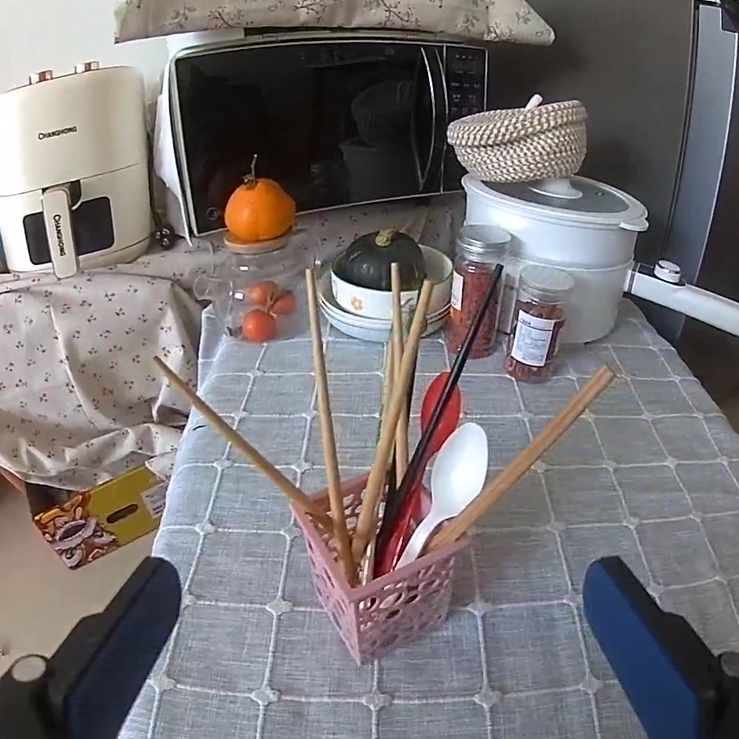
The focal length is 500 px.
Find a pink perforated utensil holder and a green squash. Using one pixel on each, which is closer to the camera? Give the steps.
Pink perforated utensil holder: at (399, 606), depth: about 27.4 cm
Green squash: at (368, 261), depth: about 55.7 cm
Depths: 27.4 < 55.7
Closer to the camera: pink perforated utensil holder
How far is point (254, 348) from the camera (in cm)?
58.0
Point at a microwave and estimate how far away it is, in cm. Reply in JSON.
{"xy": [341, 116], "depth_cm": 56.3}
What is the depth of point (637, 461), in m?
0.439
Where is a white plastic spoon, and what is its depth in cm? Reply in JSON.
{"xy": [457, 479], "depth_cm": 26.8}
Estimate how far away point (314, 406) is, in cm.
49.9
